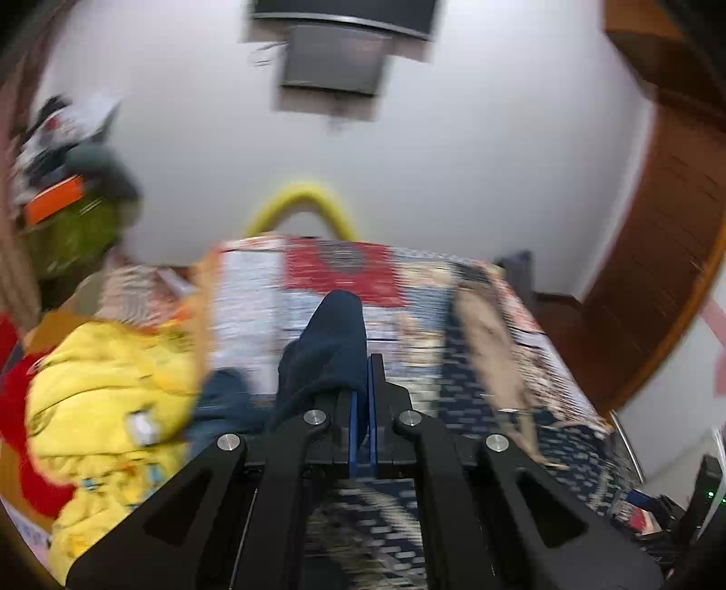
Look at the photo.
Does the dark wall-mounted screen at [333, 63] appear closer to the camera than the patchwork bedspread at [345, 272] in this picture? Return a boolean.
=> false
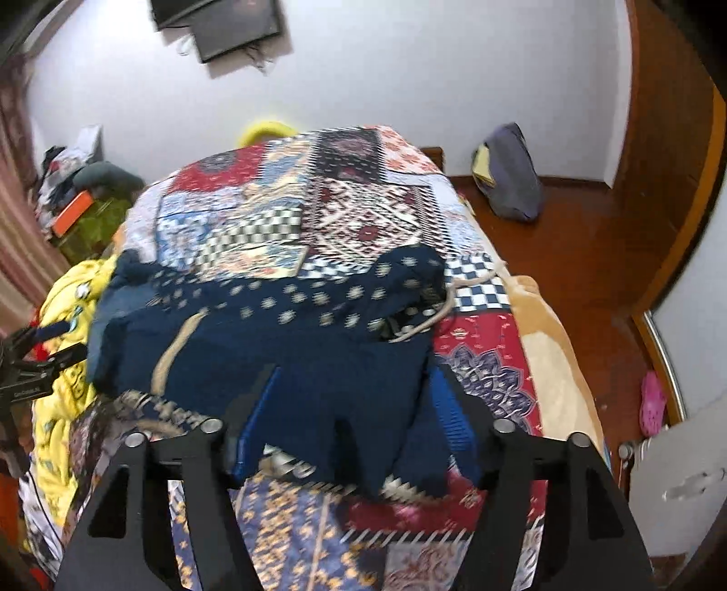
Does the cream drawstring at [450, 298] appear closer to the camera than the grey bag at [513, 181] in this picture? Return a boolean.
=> true
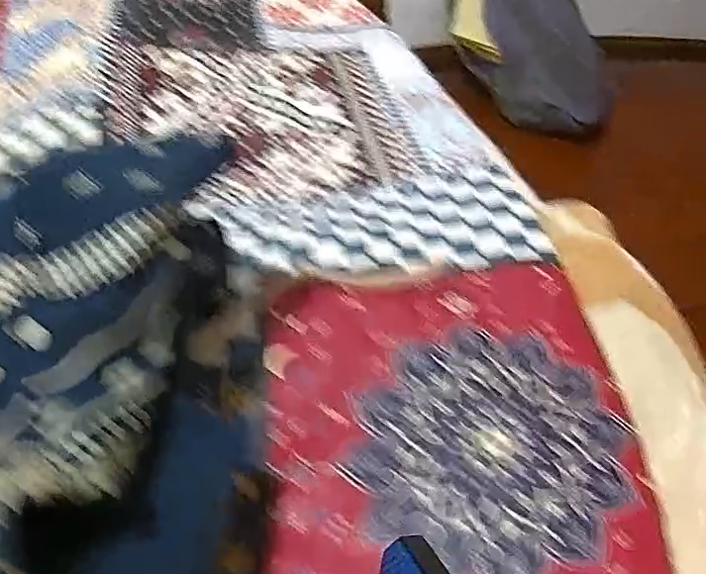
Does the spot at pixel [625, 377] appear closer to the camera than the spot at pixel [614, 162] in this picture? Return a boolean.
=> true
